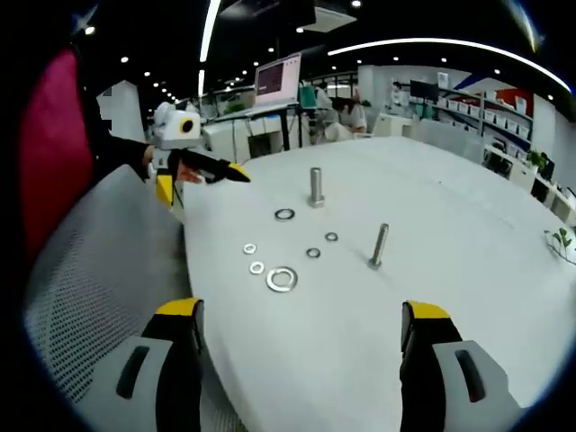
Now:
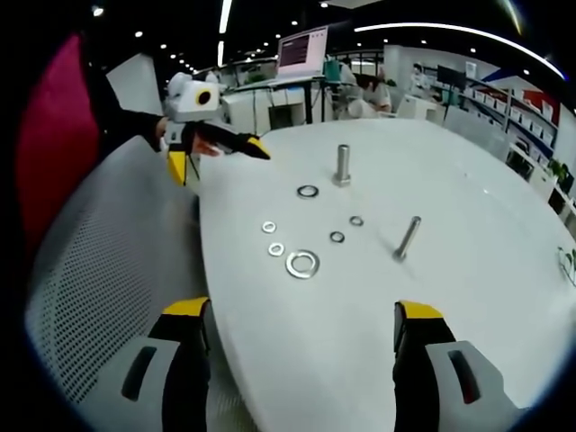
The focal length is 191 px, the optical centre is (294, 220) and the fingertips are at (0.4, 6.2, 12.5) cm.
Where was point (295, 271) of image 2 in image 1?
[275, 286]
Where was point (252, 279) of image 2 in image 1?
[235, 296]
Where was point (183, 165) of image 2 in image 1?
[170, 188]
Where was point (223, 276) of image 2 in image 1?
[208, 295]
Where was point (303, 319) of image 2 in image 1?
[285, 330]
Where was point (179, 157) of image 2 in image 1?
[167, 180]
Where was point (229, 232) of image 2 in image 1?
[213, 255]
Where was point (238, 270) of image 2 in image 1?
[222, 289]
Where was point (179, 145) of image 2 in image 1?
[166, 170]
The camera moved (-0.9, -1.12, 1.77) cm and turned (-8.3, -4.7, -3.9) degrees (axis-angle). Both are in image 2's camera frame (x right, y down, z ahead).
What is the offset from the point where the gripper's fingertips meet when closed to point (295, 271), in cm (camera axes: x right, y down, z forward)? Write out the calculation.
Match in image 1: (275, 286)
Lens distortion: too large to triangulate
Estimated depth: about 19.7 cm
Right of the camera: about 0.1 cm
Down from the camera: about 5.5 cm
From the fingertips = (right, down, depth) - fingertips = (0.1, 5.5, 19.7) - (0.4, 6.2, 12.5) = (-0.3, -0.7, 7.2) cm
Between the fingers? no
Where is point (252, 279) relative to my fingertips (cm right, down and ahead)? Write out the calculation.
Match in image 1: (235, 296)
Lens distortion: too large to triangulate
Estimated depth: about 19.4 cm
Right of the camera: about -4.5 cm
Down from the camera: about 6.3 cm
From the fingertips = (right, down, depth) - fingertips = (-4.5, 6.3, 19.4) - (0.4, 6.2, 12.5) = (-4.9, 0.1, 6.9) cm
Between the fingers? no
